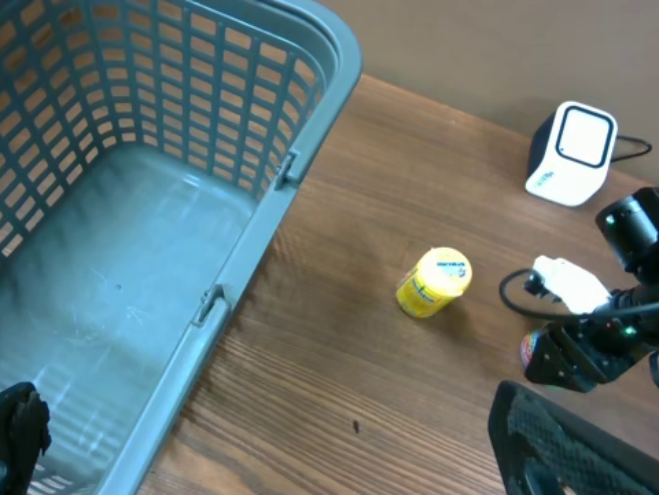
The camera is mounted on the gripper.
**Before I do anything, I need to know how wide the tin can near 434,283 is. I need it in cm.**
around 5.2 cm

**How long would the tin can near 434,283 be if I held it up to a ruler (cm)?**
around 9.8 cm

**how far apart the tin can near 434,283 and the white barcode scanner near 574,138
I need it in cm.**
around 35.4 cm

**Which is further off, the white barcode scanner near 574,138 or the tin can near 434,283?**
the white barcode scanner

